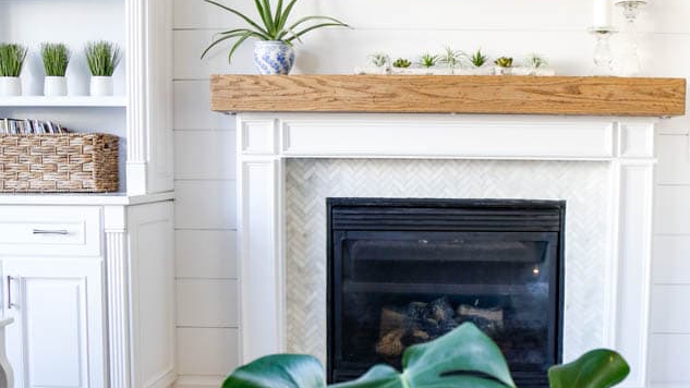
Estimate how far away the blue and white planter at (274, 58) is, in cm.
327.1
